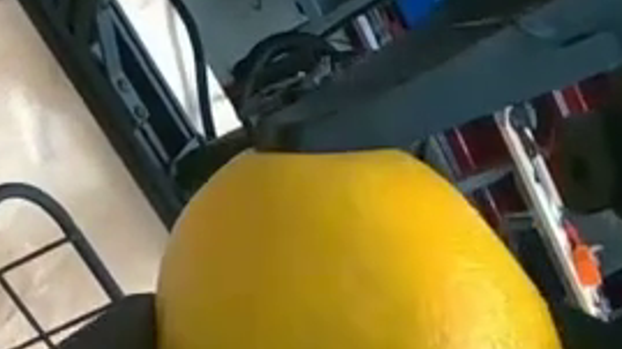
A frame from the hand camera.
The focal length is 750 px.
Q1. How far away does pixel [144, 162] sit from the point where this was shot (cm)?
A1. 49.5 centimetres

Q2. Is it the case that pixel [421, 100] lies farther from the camera than pixel [232, 292]? (Y/N)
A2. Y

Q3. How far do you reckon pixel [232, 292] is from pixel [421, 100] (cm)?
A3. 4.2 centimetres

Q4. Checking: how far is pixel [542, 54] from my camera right now (cm)?
A4. 11.3 centimetres

